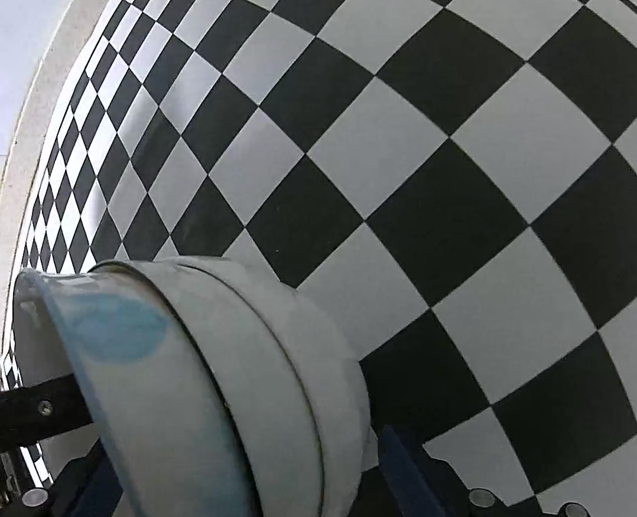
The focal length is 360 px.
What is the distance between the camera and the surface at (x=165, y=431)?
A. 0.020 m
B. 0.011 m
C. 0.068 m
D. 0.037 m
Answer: C
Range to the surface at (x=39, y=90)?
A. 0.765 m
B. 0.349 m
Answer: B
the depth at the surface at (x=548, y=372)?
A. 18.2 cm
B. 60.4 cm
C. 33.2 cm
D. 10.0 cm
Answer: D
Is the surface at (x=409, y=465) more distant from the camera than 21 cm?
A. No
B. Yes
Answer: A
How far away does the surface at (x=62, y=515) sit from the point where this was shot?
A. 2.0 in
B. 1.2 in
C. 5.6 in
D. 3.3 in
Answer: A
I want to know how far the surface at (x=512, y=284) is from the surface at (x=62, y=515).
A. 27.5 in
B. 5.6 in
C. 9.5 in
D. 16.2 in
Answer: B
